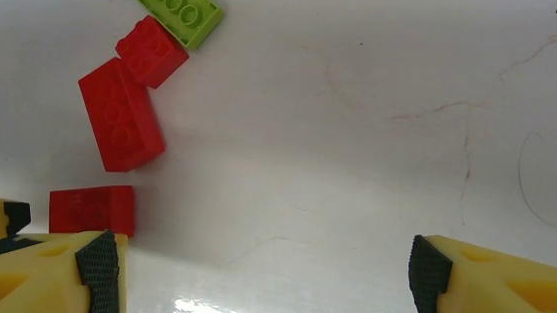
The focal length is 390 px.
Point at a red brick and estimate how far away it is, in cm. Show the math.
Position in the image: (89, 210)
Endpoints: (49, 211), (135, 211)
Span in pixels = 135 - 49 = 86 px
Actual span: about 5.2 cm
Distance from the camera = focal length * actual span / span in pixels = 390 * 5.2 / 86 = 23.6 cm
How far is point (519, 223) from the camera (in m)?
0.176
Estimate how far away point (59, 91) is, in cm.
28.2
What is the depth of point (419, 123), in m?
0.198
